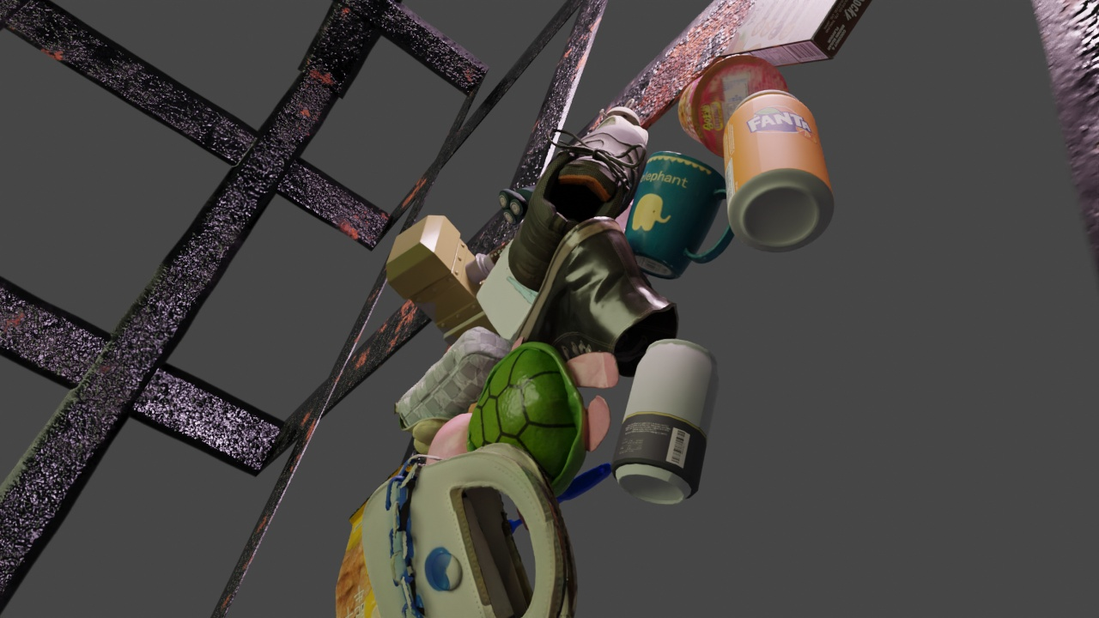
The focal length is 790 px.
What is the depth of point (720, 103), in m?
0.75
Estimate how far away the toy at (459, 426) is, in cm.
71.1
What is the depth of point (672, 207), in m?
0.72
